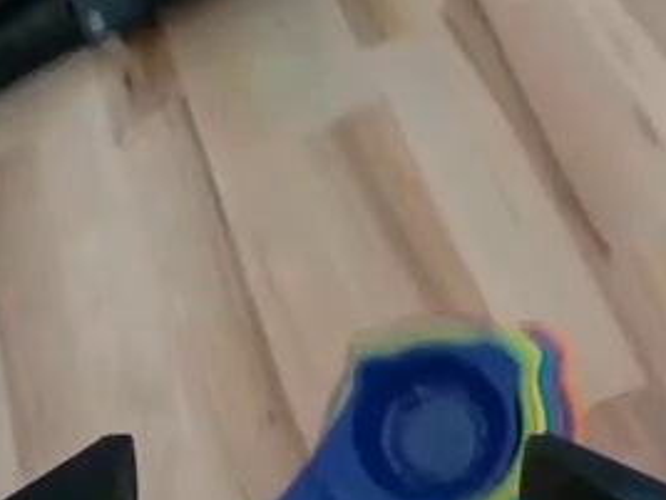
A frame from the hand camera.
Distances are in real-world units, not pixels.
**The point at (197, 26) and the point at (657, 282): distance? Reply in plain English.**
About 0.277 meters apart.

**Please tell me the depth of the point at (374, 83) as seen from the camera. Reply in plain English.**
Its depth is about 0.407 meters.

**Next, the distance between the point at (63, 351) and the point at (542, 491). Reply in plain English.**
Looks like 0.334 meters.

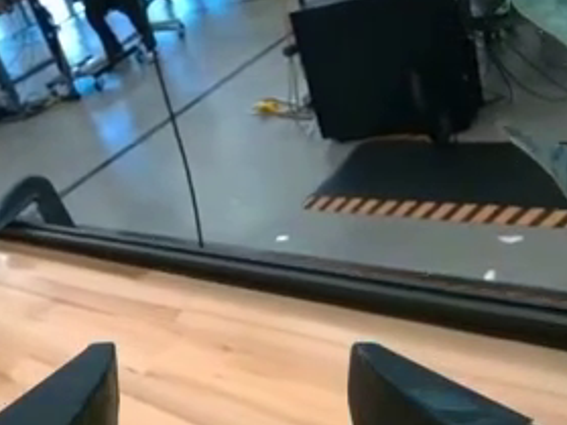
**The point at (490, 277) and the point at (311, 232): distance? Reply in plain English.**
About 0.633 meters apart.

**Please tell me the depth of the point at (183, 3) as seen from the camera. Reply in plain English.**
Its depth is about 5.116 meters.

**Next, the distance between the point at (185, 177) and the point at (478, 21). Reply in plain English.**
Looks like 1.301 meters.

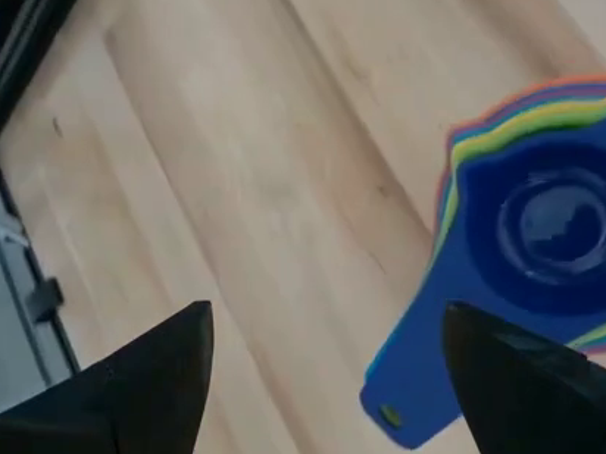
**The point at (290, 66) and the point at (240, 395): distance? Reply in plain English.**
About 0.203 meters apart.

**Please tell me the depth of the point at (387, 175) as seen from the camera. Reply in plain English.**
Its depth is about 0.235 meters.

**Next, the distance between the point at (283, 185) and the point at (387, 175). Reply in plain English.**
Looks like 0.063 meters.

